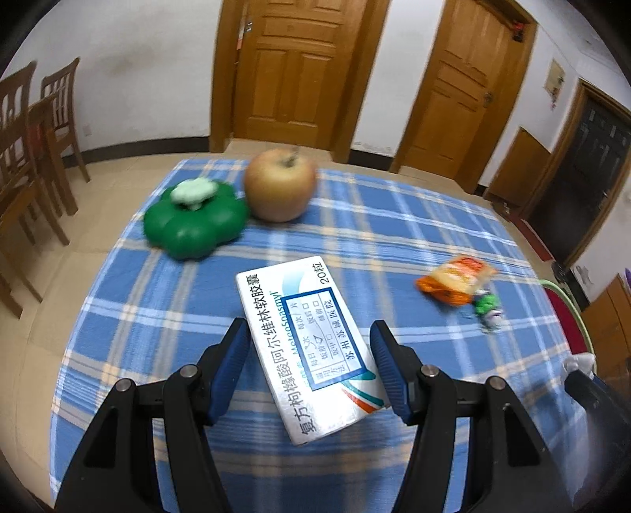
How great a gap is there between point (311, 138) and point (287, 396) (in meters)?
1.891

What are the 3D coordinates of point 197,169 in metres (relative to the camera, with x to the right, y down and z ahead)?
(-0.151, -0.120, 0.276)

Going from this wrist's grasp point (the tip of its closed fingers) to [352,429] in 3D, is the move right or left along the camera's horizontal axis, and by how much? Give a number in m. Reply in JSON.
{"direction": "right", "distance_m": 0.023}

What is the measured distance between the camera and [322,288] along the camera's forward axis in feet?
0.405

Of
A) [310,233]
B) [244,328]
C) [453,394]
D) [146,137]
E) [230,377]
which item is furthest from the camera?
[146,137]

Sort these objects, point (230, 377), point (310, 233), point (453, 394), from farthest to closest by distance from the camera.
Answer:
point (310, 233) > point (230, 377) > point (453, 394)

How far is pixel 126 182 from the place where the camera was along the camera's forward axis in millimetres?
1130

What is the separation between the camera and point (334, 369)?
10.0cm

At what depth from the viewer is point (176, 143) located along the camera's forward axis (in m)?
1.370

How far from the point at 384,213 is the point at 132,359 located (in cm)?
28.0

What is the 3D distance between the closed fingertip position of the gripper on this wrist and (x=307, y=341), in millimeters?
25

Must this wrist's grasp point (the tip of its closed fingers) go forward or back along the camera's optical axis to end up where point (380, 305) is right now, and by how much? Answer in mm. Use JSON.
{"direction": "forward", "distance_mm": 50}

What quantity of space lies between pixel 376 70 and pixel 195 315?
1658 mm

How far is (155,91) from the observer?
1.042 meters

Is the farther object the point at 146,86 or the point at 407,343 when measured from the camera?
the point at 146,86

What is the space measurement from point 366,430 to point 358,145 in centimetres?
174.5

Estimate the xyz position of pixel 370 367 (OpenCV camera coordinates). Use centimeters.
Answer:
(2.7, 4.9, 10.2)

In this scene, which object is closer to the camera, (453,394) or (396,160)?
(453,394)

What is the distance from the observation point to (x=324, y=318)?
0.373ft

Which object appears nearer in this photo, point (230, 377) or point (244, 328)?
point (230, 377)

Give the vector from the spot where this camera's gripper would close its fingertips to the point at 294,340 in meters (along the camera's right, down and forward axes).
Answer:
(-0.008, 0.001, -0.025)

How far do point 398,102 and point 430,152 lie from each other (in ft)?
2.308

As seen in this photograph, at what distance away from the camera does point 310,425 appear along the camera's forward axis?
0.083m

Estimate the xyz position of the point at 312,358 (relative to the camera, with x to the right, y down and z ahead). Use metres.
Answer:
(0.000, 0.043, 0.102)

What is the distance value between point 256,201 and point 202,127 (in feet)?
5.174

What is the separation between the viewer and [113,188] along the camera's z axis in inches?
42.11

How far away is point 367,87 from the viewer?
4.062ft
